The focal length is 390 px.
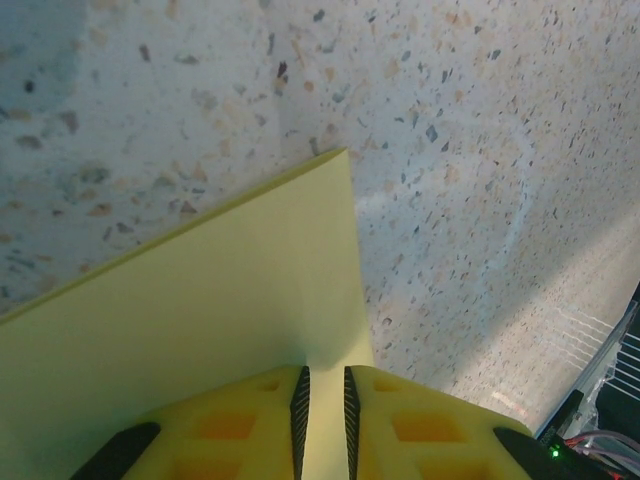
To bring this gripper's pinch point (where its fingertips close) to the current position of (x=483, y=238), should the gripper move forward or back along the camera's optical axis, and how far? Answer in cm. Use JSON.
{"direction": "forward", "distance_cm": 4.0}

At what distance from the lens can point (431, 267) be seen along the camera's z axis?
11.6 cm

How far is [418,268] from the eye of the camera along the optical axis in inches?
4.37

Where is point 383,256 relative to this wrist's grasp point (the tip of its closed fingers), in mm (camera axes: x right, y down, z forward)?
(15, -30, 4)

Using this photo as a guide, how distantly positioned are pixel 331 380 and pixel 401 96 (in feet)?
0.231

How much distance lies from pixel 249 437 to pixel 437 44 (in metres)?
0.083

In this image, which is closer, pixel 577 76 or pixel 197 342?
pixel 197 342

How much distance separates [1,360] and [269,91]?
51 mm

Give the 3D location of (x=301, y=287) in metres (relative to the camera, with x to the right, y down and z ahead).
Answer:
(-0.004, 0.010, 0.079)

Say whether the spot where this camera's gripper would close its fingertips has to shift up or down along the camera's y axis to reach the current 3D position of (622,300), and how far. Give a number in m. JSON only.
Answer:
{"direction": "down", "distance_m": 0.038}

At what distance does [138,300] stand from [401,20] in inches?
2.64

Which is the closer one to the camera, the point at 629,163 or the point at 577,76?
the point at 577,76

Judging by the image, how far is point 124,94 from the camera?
48mm

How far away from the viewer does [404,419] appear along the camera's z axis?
0.220 feet

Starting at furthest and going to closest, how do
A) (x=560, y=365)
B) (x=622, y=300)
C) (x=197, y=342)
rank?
1. (x=622, y=300)
2. (x=560, y=365)
3. (x=197, y=342)

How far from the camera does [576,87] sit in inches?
5.37

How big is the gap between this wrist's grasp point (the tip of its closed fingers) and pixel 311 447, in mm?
29

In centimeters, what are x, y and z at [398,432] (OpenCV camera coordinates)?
(1.4, 3.5, 7.1)

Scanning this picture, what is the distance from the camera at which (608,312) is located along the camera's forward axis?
0.407 meters

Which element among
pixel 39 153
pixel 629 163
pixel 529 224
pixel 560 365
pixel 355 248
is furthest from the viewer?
pixel 560 365

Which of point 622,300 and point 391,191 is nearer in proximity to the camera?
point 391,191

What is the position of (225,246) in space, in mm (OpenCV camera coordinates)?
(-15, 1, 63)

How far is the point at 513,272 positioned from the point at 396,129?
0.112 m

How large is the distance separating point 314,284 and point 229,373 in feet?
0.078

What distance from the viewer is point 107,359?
0.057 meters

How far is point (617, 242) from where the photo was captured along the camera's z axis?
296mm

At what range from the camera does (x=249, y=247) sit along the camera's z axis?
0.218 feet
